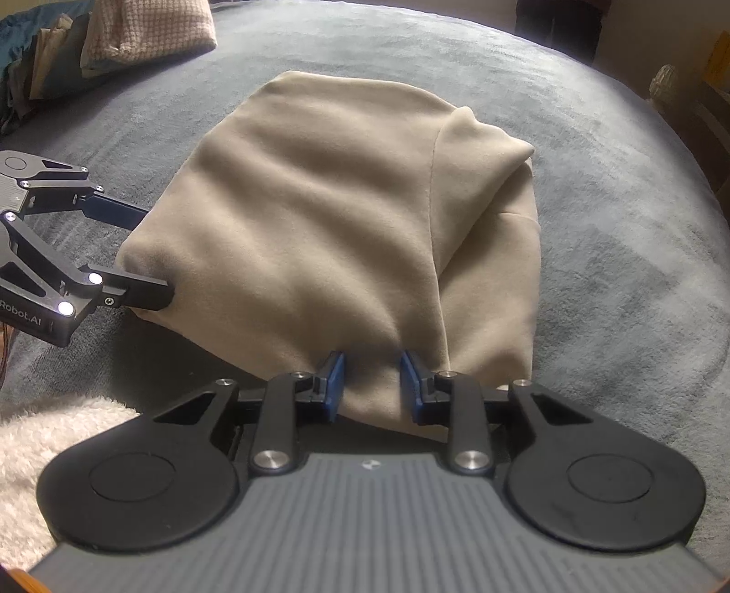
how far is it the surface at (466, 324) to the surface at (266, 120)
Looks like 19.2 centimetres.
how far is it the surface at (300, 11) to the surface at (569, 47)
Looks like 93.1 centimetres.
how far is it the surface at (657, 296) to the surface at (419, 279)
Looks like 23.9 centimetres.
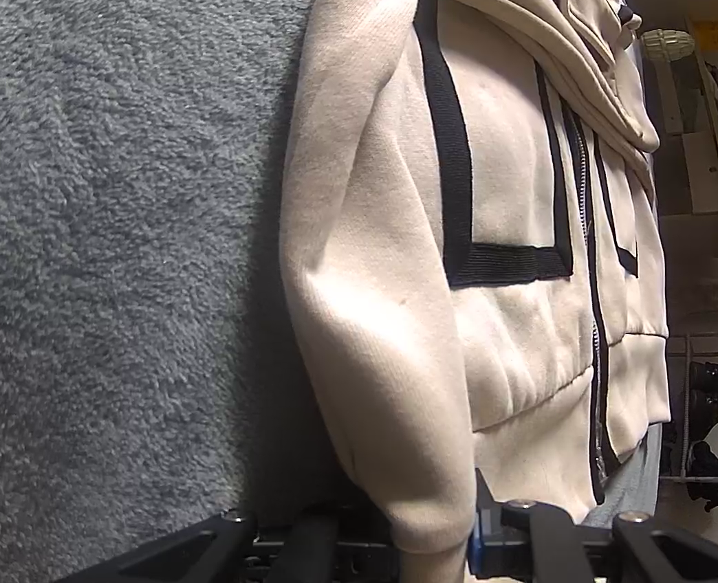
how far is it the surface at (131, 348) to the surface at (89, 126)
Looks like 4.9 centimetres.
how far is it the surface at (465, 519) to the surface at (374, 94)
Looks like 10.7 centimetres.
how far is it the surface at (403, 196) to the surface at (626, 238)
Looks like 34.7 centimetres.
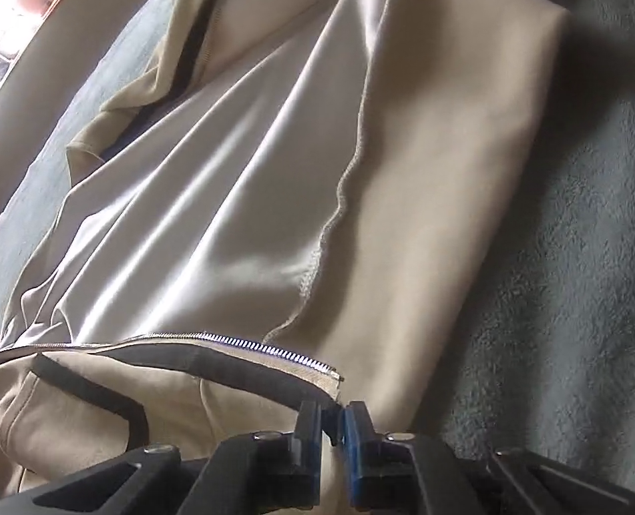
how far is it the surface at (550, 307) to the surface at (427, 299)
Looks like 5.2 centimetres.
how far is it the surface at (374, 469) to the surface at (520, 269)
Looks like 13.4 centimetres.
how far is it the surface at (573, 303) to the surface at (345, 247)
Looks like 11.1 centimetres.
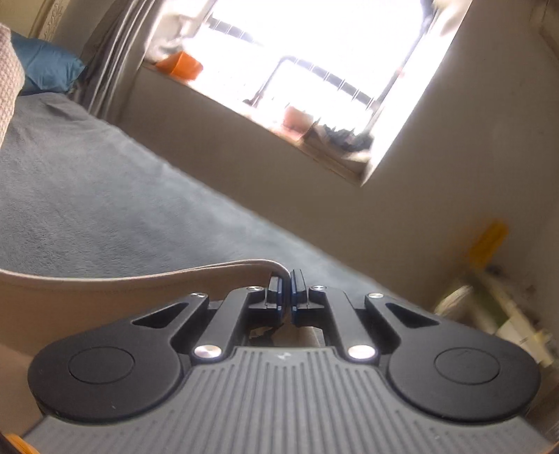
how far is it the surface at (251, 369) to the surface at (216, 38)
Looks like 228.6 centimetres.
how far is it the surface at (478, 259) to the surface at (389, 64)
Looks like 150.3 centimetres.
how far is it the surface at (395, 345) to the surface at (398, 126)
Looks like 135.2 centimetres.
